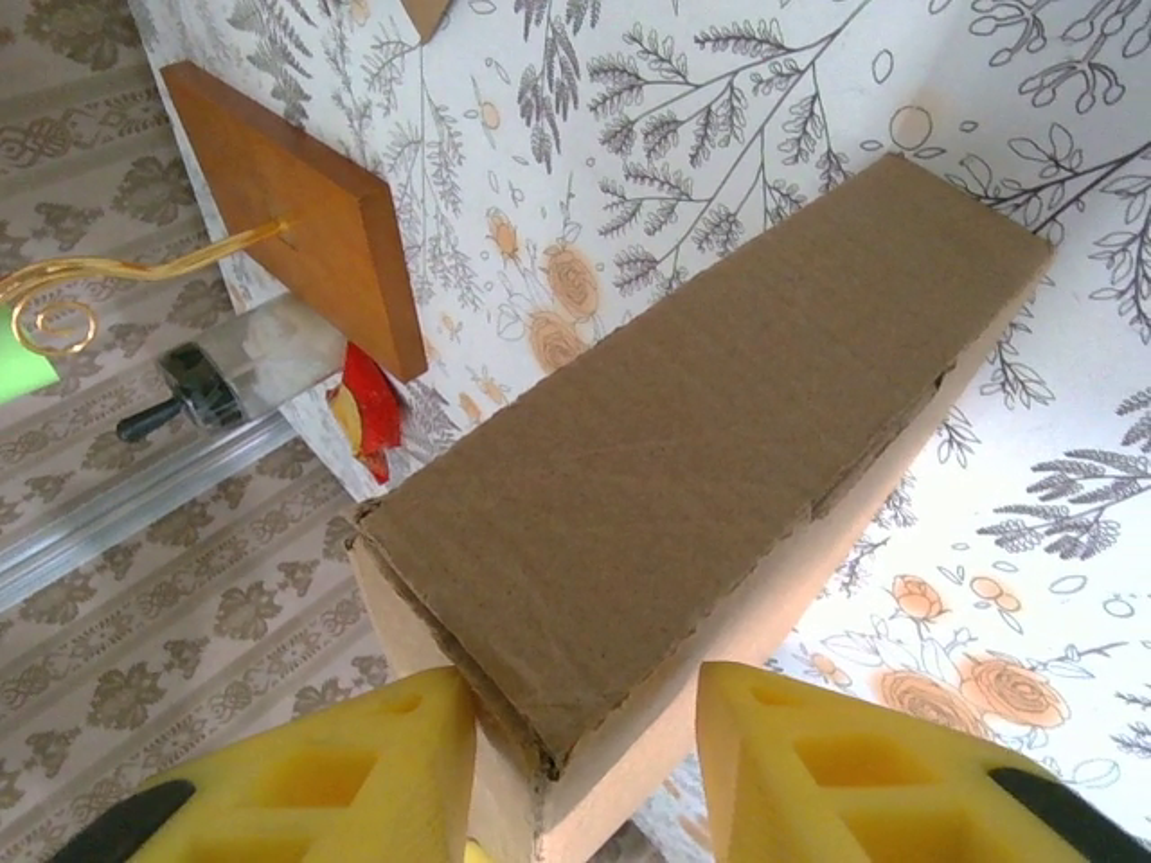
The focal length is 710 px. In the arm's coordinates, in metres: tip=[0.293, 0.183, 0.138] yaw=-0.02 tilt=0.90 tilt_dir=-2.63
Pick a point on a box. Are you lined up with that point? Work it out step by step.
Box: at (684, 470)
Where the gripper would land if it went straight down: (589, 698)
Gap right in the image ≈ -0.008 m (measured parallel to the ground, though from here the point appears right of the landing spot)
Gap up in the image ≈ 0.019 m
Image right, in the arm's axes = (cos(yaw), sin(yaw)) = (cos(-0.02), sin(-0.02)) = (1.000, -0.020)
Image up, in the arm's axes = (-sin(yaw), cos(yaw)) = (0.020, 1.000)
Move = gap right × image right + gap up × image up = -0.008 × (1.000, -0.020) + 0.019 × (0.020, 1.000) = (-0.008, 0.019) m
New position = tip + move = (0.293, 0.183) + (-0.008, 0.019) = (0.285, 0.202) m
Length of the move = √((-0.008)² + 0.019²) = 0.021 m
Lined up (within 0.02 m)? 0.021 ≥ 0.02, so no
